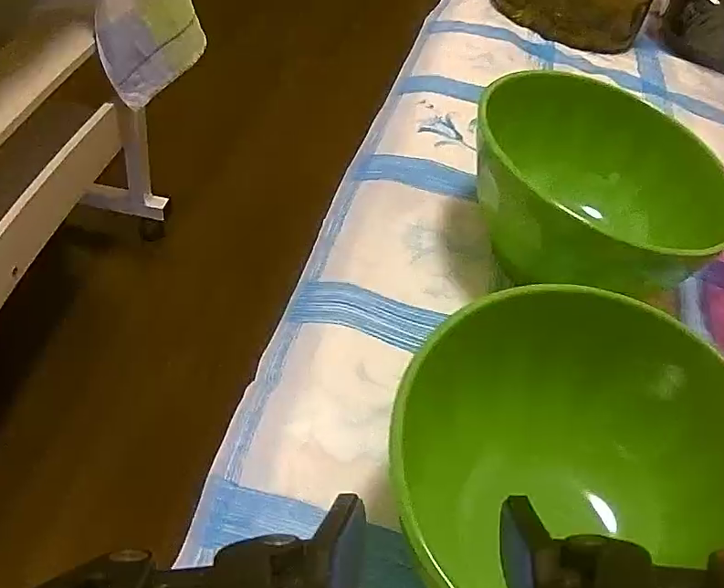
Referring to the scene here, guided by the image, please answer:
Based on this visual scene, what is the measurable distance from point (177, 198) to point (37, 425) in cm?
44.9

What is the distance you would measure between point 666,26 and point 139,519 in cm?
80.3

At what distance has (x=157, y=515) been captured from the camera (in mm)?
737

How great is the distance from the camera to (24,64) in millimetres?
686

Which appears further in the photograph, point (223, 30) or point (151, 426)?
point (223, 30)

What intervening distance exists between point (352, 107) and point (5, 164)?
2.519 ft

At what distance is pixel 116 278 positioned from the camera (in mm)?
959

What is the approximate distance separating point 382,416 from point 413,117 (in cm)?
23.9

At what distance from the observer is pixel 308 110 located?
4.218ft

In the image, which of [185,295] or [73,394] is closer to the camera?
[73,394]

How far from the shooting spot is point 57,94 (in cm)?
77.4

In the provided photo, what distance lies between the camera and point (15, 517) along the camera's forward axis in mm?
699

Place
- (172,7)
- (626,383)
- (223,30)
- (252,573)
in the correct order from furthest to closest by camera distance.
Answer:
(223,30) > (172,7) > (626,383) > (252,573)

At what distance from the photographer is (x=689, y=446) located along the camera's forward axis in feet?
0.79

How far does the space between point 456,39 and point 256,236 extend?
0.57 metres

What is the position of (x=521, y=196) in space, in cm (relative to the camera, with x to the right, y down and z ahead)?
(7.0, -4.3, 29.2)

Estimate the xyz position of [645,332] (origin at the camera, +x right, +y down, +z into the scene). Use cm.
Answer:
(10.9, 1.4, 24.8)

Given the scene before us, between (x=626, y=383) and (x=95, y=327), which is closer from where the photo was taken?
(x=626, y=383)

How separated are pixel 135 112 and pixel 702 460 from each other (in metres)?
0.81

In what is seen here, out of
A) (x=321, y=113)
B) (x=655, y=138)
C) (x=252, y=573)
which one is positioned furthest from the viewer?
(x=321, y=113)

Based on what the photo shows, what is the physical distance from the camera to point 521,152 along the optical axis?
374 mm

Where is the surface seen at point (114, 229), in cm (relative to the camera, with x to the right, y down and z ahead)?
(-39.2, -10.5, 102.4)

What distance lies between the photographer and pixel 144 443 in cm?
79.5
